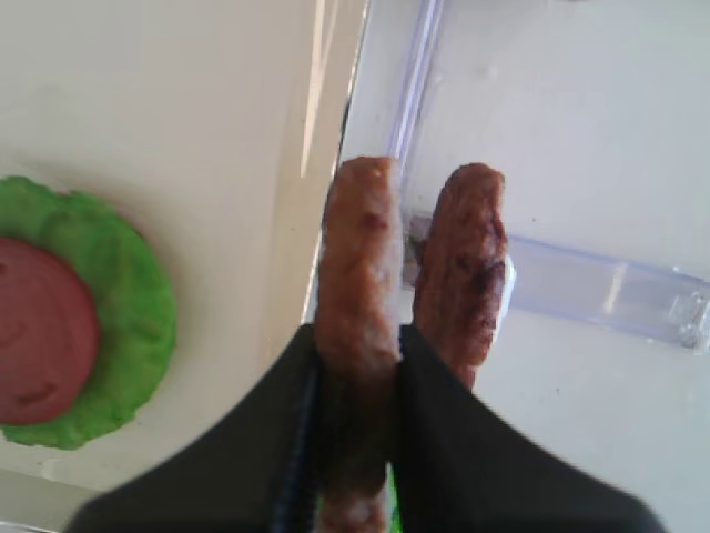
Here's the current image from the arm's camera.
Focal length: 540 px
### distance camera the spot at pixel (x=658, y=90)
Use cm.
roughly 23.5cm

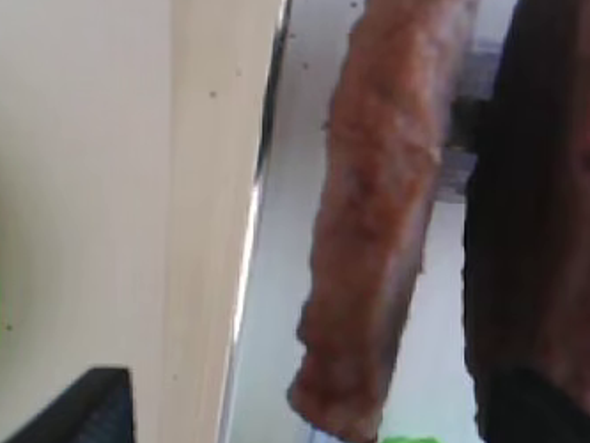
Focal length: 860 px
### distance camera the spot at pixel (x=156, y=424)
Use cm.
roughly 23.3cm

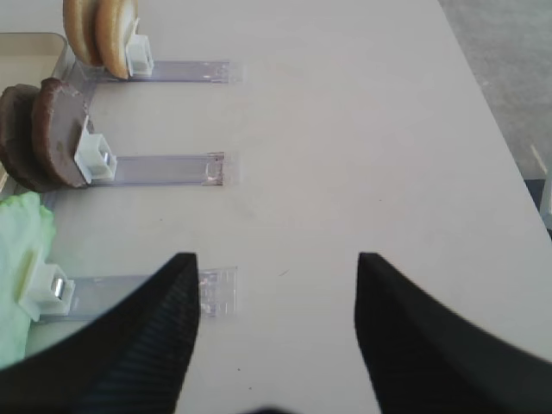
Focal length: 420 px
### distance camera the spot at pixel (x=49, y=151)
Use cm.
roughly 31.9cm

